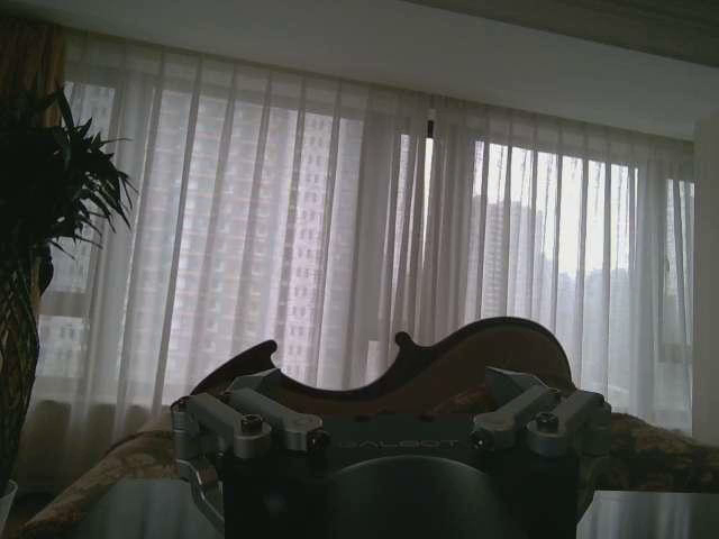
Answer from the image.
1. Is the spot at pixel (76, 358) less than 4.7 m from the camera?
Yes
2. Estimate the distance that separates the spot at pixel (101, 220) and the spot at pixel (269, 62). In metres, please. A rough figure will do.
1.2 m
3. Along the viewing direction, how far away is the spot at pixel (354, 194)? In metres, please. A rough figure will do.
2.5 m
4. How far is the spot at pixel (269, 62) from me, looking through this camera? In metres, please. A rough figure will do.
2.3 m
